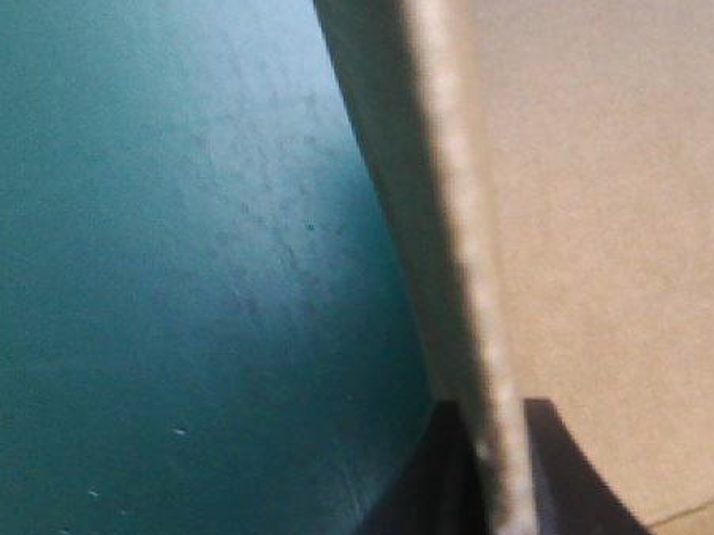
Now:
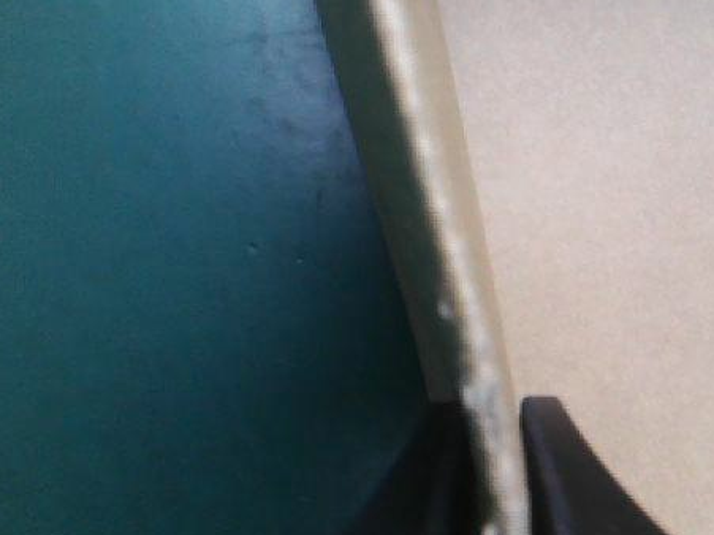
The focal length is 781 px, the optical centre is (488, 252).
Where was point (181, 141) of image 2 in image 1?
[258, 151]
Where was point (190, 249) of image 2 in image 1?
[265, 220]
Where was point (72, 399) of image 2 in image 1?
[188, 325]
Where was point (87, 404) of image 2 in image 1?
[198, 328]
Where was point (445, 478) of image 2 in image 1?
on the gripper
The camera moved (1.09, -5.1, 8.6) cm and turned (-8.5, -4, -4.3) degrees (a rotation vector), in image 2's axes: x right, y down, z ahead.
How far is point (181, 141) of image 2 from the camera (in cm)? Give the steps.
Same point in image 1: (258, 151)
Lens distortion: small
Without the rotation = (258, 151) rotated by (8.5, 4, 4.3) degrees = (322, 18)
Shift in x = 322 - 181 = 141 px
Pixels from centre = 322 - 488 = -166 px
Depth = (focal length * move right - pixels from centre * move ahead) / shift = (781 * 1.09 - (-166) * 8.6) / 141 = (851.29 - (-1427.6)) / 141 = 2278.89 / 141 = 16.2 cm
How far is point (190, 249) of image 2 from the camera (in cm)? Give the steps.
Same point in image 1: (265, 220)
Lens distortion: small
Without the rotation = (265, 220) rotated by (8.5, 4, 4.3) degrees = (327, 89)
Shift in y = 89 - 249 = -160 px
Pixels from centre = 89 - 252 = -163 px
Depth = (focal length * move down - pixels from centre * move ahead) / shift = (781 * (-5.1) - (-163) * 8.6) / (-160) = (-3983.1 - (-1401.8)) / (-160) = -2581.3 / (-160) = 16.1 cm
